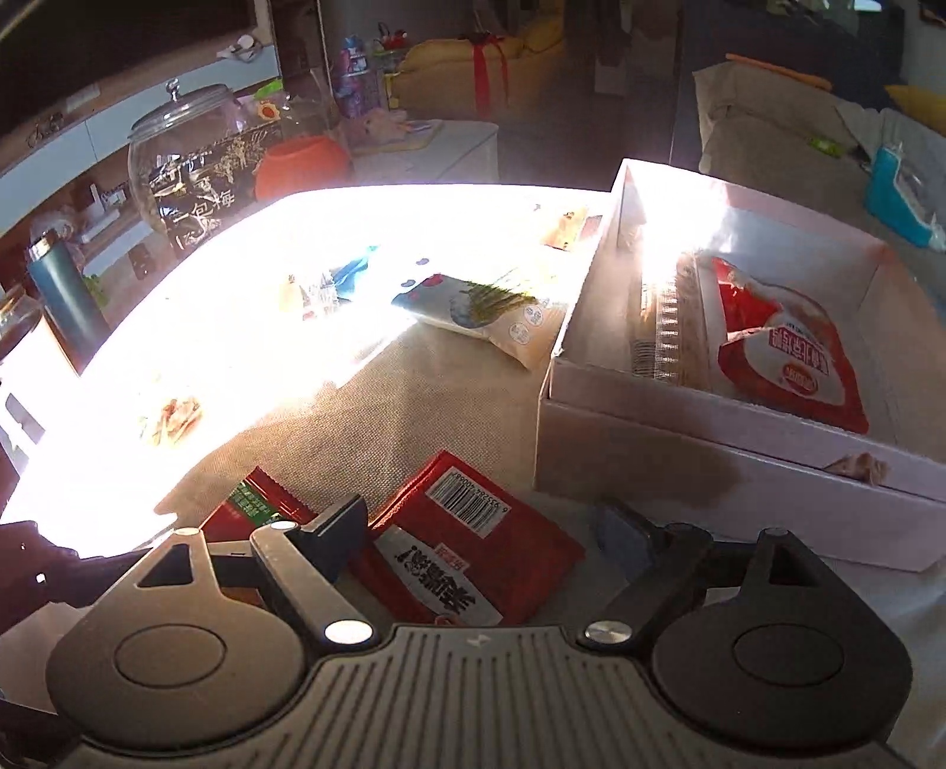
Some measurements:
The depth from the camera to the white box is 11.3 cm.
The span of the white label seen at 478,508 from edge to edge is 1.5 cm.
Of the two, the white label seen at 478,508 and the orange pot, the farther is the orange pot.
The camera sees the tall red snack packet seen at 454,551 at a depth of 14.3 cm.
